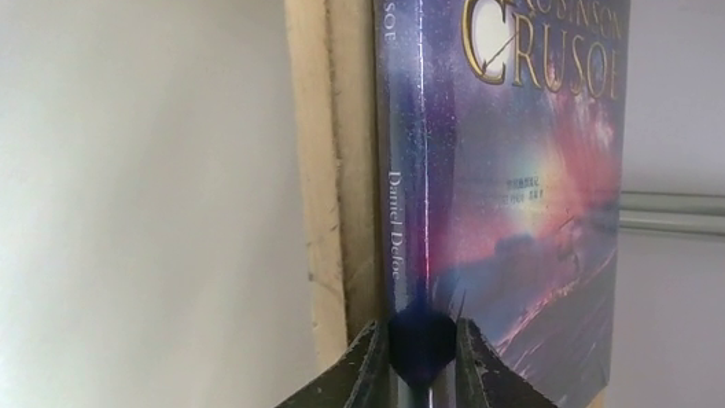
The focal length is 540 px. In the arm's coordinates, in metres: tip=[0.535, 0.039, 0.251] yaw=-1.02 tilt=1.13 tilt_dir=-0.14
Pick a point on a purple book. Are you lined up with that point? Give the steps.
Purple book: at (501, 19)
Going straight down, the gripper lands at: (423, 331)
Error right in the picture ≈ 0.025 m
Error up in the picture ≈ 0.088 m
Picture right, in the arm's axes = (cos(yaw), sin(yaw)) = (cos(-1.02), sin(-1.02)) = (0.523, -0.852)
Picture up, in the arm's axes = (-sin(yaw), cos(yaw)) = (0.852, 0.523)
Move = error right × picture right + error up × picture up = 0.025 × (0.523, -0.852) + 0.088 × (0.852, 0.523) = (0.088, 0.025) m
Target = tip + move = (0.535, 0.039) + (0.088, 0.025) = (0.623, 0.064) m
Distance to move = √(0.088² + 0.025²) = 0.091 m
Lined up (within 0.02 m)? 0.091 ≥ 0.02, so no
